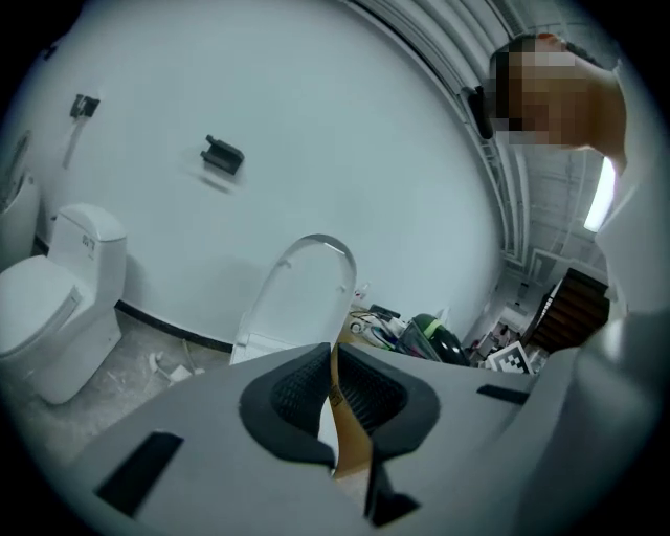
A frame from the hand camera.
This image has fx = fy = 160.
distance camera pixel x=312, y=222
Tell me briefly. The distance from the camera to pixel x=312, y=222 is 78.2 centimetres.
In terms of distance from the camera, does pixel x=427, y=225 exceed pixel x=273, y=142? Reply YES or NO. YES
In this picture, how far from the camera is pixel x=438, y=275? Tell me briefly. Seen from the camera, pixel x=438, y=275 lies at a depth of 133.5 centimetres.
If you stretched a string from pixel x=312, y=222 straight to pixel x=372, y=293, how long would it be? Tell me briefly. Pixel x=312, y=222 and pixel x=372, y=293 are 64.0 centimetres apart.
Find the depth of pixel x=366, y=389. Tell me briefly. The depth of pixel x=366, y=389 is 7.6 centimetres.
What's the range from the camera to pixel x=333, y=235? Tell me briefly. The depth of pixel x=333, y=235 is 84.4 centimetres.
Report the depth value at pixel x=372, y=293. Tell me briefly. In camera coordinates, pixel x=372, y=293 has a depth of 108.9 centimetres.
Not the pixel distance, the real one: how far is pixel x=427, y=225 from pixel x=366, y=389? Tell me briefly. The vector from pixel x=427, y=225 to pixel x=366, y=389 has a length of 127.0 centimetres.
